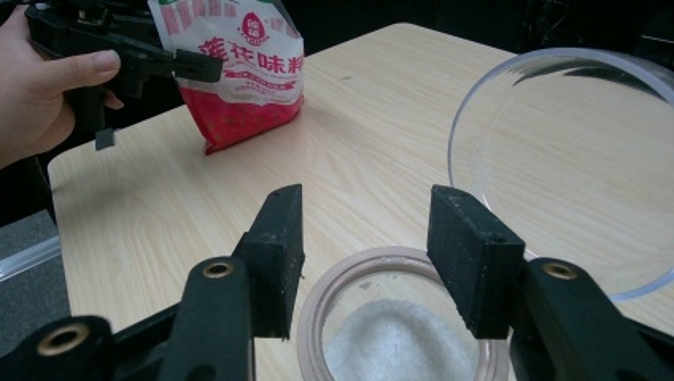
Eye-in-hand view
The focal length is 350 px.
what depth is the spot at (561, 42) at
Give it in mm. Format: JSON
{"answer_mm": 1696}
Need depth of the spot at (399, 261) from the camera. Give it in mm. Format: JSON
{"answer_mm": 156}
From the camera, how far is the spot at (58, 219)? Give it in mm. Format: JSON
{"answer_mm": 335}
